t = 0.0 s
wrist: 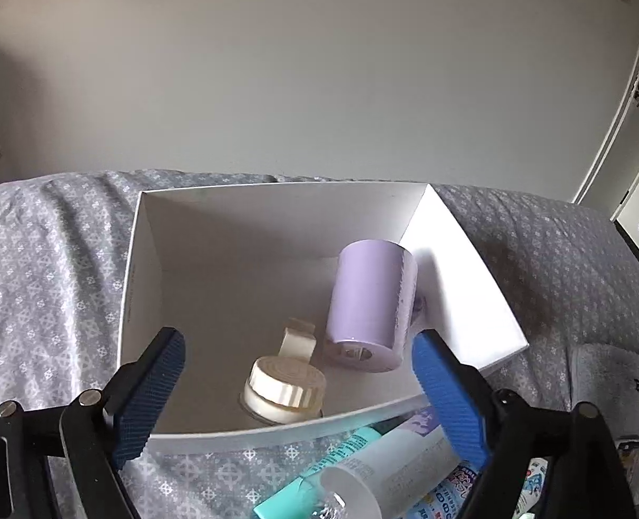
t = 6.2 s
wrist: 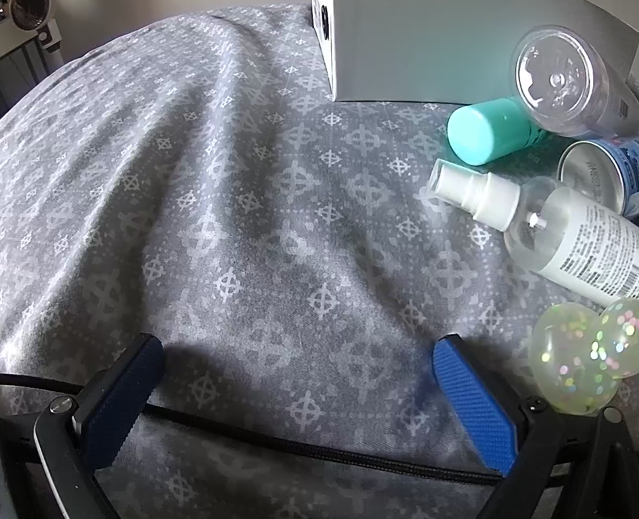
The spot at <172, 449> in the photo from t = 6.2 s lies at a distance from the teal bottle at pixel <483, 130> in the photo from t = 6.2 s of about 18.6 centimeters.
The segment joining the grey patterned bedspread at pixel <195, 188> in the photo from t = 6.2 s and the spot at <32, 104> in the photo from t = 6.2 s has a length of 39.2 centimeters.
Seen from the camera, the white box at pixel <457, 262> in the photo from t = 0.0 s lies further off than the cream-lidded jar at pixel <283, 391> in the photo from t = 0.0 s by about 9.1 centimeters.
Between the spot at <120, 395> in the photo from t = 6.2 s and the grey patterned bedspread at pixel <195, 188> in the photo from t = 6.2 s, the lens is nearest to the spot at <120, 395> in the photo from t = 6.2 s.
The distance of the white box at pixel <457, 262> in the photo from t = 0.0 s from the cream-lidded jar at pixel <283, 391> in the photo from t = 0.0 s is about 19.8 centimeters.
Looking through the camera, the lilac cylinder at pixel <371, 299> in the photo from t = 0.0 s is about 27.7 centimeters away.
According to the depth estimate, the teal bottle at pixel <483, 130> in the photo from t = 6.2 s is 14.0 centimeters from the camera.
